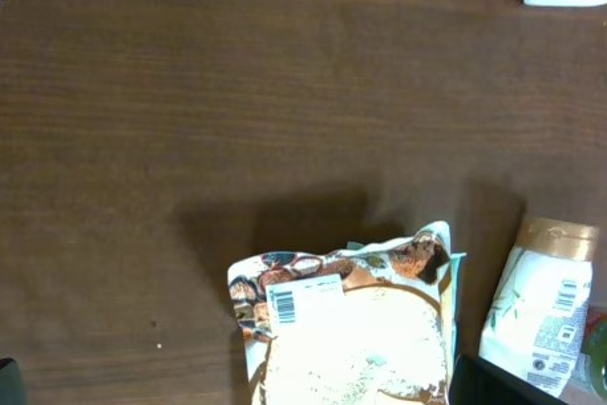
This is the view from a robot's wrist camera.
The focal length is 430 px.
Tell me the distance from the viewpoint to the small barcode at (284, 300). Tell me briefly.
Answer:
The distance between the lens and the small barcode at (284, 300) is 27.9 centimeters.
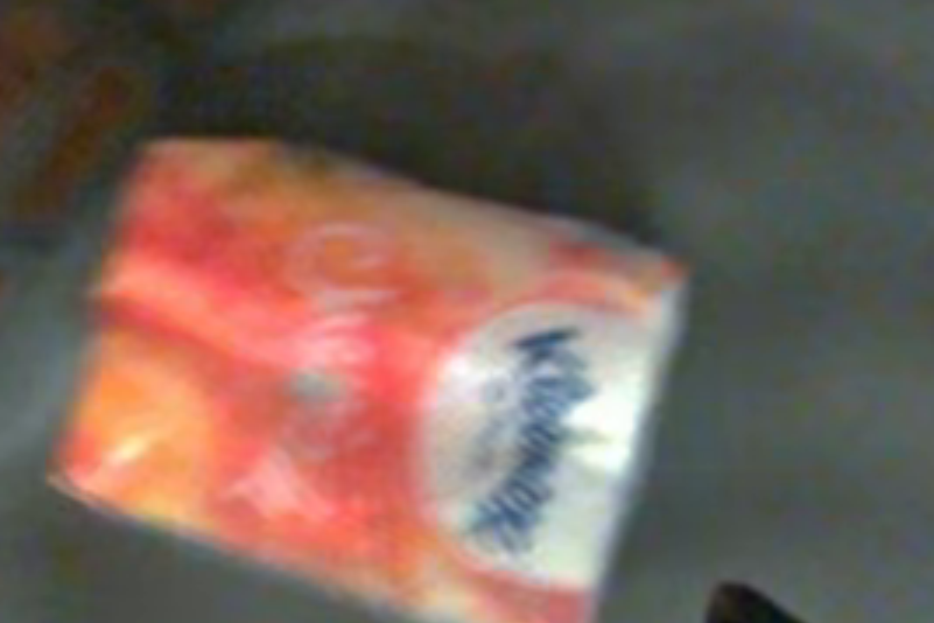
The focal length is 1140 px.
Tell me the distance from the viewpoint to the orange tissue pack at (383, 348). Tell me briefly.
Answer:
The distance between the lens and the orange tissue pack at (383, 348) is 14.7 centimeters.
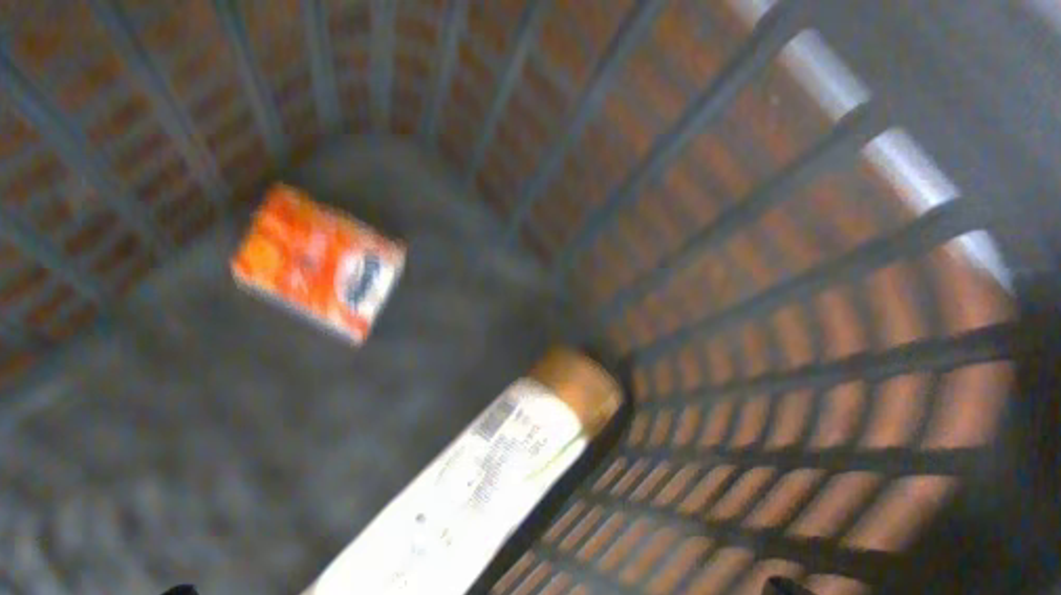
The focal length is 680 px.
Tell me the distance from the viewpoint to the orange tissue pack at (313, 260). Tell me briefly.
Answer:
The distance between the lens and the orange tissue pack at (313, 260) is 34.4 centimeters.
